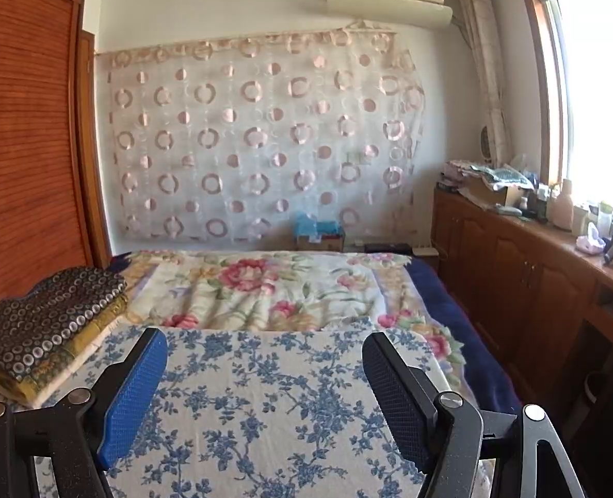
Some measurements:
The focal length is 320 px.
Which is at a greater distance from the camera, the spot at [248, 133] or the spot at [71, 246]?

spot at [248, 133]

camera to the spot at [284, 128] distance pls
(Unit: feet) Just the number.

6.5

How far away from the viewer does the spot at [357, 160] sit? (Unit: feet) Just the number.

6.8

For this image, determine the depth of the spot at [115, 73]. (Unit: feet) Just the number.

5.7

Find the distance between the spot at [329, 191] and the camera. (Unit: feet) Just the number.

7.0

